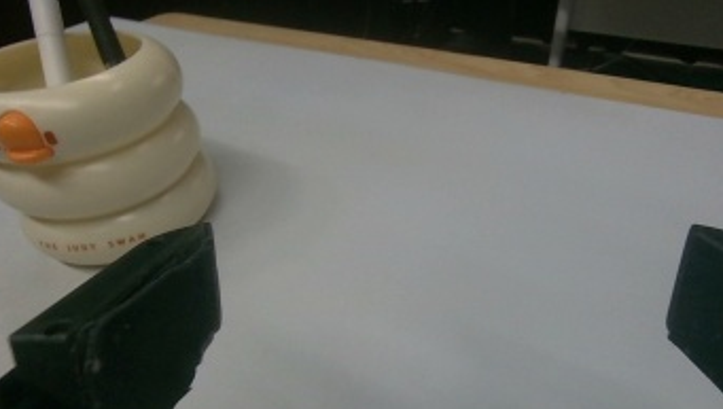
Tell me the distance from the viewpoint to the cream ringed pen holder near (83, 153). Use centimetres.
It's 21.2 centimeters away.

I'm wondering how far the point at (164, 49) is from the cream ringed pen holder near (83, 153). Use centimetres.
7.1 centimeters

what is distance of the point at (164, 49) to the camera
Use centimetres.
It's roughly 24.8 centimeters from the lens.

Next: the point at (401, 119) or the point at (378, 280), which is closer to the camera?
The point at (378, 280), by the look of it.

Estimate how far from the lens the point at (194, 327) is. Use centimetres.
That's 7.8 centimeters.

